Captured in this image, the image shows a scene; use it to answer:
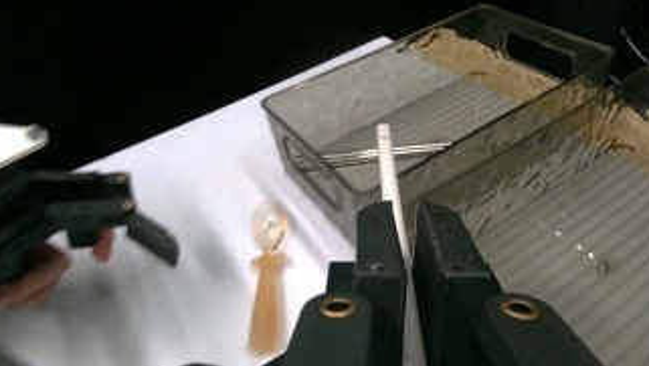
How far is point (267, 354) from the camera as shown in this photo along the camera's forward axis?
0.941 feet

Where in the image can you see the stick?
(389, 178)

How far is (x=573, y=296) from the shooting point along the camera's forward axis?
0.895ft

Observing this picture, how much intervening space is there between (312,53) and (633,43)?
1.010m

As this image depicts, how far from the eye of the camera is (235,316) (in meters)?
0.315

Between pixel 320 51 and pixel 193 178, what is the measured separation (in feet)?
2.413

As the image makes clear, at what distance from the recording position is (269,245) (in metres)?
0.356

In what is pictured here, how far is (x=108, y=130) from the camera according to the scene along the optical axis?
0.898m

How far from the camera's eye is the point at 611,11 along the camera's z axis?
44.85 inches

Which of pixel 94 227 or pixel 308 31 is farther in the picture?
pixel 308 31

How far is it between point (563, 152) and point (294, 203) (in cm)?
22.3

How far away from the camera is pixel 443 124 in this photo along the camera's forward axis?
431 millimetres

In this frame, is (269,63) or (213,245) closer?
(213,245)

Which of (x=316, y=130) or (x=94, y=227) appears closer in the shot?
(x=94, y=227)

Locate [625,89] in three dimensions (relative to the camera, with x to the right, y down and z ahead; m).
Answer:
(0.233, -0.072, 0.324)

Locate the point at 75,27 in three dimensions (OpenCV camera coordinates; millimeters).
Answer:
(-420, -264, 791)

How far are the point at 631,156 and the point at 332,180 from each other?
262mm

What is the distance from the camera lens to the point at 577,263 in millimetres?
290
